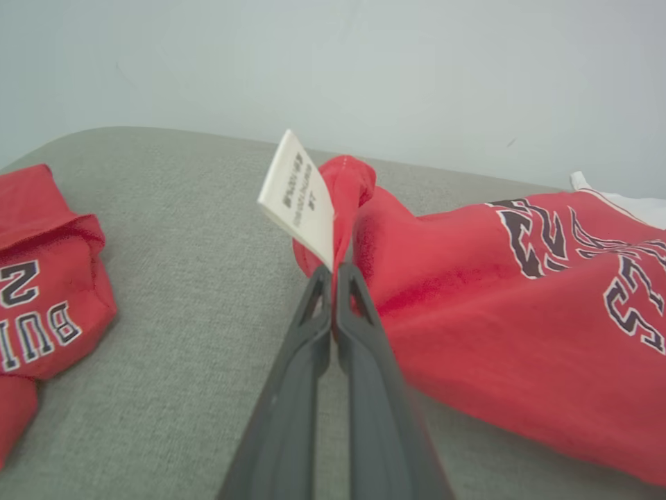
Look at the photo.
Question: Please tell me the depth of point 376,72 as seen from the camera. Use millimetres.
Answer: 474 mm

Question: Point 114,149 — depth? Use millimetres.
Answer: 348 mm

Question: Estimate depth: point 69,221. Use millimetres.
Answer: 189 mm

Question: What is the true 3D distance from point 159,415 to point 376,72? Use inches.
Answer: 19 in

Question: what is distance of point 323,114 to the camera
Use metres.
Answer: 0.51 m

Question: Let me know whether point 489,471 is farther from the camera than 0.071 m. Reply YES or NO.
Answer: YES

